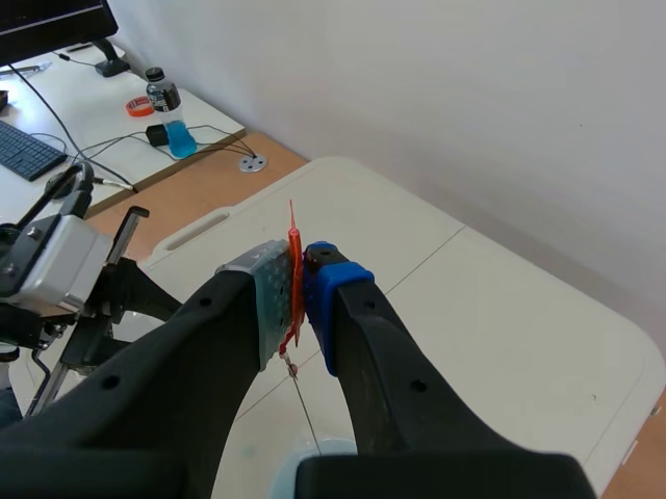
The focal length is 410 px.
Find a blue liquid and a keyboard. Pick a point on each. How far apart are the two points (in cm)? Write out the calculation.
Blue liquid: at (181, 142), depth ≈ 107.1 cm
Keyboard: at (26, 155), depth ≈ 110.5 cm
Difference in the image plane ≈ 44.5 cm
Depth difference = 110.5 - 107.1 = 3.4 cm
Distance = √(difference in the image plane² + depth difference²) = √(44.5² + 3.4²) = 44.6 cm
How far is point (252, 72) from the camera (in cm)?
101.4
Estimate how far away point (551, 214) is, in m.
0.624
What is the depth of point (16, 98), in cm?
135.3
